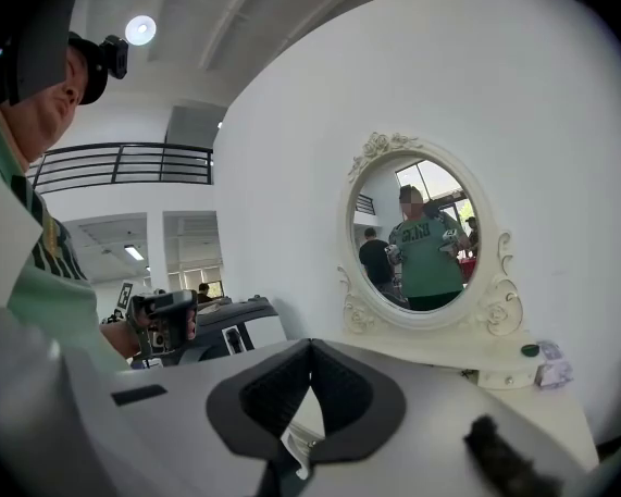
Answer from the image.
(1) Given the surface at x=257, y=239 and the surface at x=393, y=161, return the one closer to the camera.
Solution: the surface at x=393, y=161
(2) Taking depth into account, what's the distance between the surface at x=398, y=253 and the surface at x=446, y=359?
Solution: approximately 383 millimeters
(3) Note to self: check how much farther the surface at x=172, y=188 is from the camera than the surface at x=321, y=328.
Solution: approximately 1116 millimeters
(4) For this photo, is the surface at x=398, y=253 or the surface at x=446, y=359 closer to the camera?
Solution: the surface at x=446, y=359
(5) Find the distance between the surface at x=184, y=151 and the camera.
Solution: approximately 2348 millimeters
